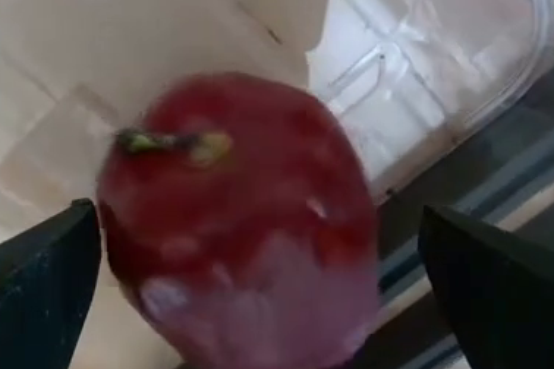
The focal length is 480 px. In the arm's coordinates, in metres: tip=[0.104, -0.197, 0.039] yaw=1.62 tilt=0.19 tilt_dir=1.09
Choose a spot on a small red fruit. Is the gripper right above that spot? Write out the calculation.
Small red fruit: pixel (235, 221)
Where the gripper would land: (270, 223)
Gap right in the image ~ -0.009 m
Gap up in the image ~ 0.006 m
Image right, in the arm's axes = (cos(yaw), sin(yaw)) = (cos(1.62), sin(1.62)) = (-0.049, 0.999)
Image up, in the arm's axes = (-sin(yaw), cos(yaw)) = (-0.999, -0.049)
Move = gap right * image right + gap up * image up = -0.009 * (-0.049, 0.999) + 0.006 * (-0.999, -0.049) = (-0.006, -0.009) m
Target = tip + move = (0.104, -0.197) + (-0.006, -0.009) = (0.098, -0.206) m
Length of the move = sqrt((-0.006)**2 + (-0.009)**2) = 0.011 m
Lined up (within 0.02 m)? 0.011 < 0.02, so yes
